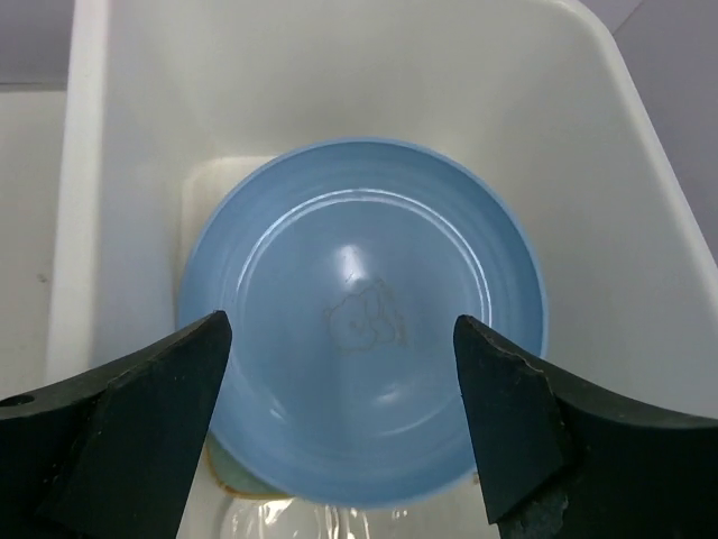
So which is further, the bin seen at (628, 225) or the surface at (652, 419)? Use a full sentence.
In this photo, of the bin seen at (628, 225) and the surface at (652, 419), the more distant one is the bin seen at (628, 225).
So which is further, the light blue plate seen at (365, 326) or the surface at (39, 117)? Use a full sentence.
In this photo, of the light blue plate seen at (365, 326) and the surface at (39, 117), the more distant one is the surface at (39, 117).
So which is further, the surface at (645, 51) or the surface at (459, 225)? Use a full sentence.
In this photo, of the surface at (645, 51) and the surface at (459, 225), the more distant one is the surface at (645, 51).
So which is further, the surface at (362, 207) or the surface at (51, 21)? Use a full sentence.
In this photo, of the surface at (362, 207) and the surface at (51, 21), the more distant one is the surface at (51, 21).
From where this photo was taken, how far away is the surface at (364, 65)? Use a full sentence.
The camera sees the surface at (364, 65) at a depth of 26.8 cm.
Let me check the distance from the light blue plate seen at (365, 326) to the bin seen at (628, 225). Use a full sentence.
The Euclidean distance from the light blue plate seen at (365, 326) to the bin seen at (628, 225) measures 16.7 cm.
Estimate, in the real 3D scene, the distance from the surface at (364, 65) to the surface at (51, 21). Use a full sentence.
The real-world distance between the surface at (364, 65) and the surface at (51, 21) is approximately 25.1 cm.
